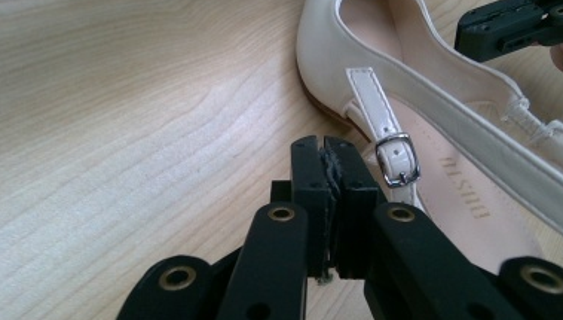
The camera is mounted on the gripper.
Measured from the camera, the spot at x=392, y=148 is 10.2 centimeters away.
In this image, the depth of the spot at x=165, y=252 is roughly 13.4 centimeters.
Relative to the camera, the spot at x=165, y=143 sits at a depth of 14.9 centimeters.
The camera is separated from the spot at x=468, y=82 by 15.7 centimeters.
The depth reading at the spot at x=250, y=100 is 17.2 centimeters.
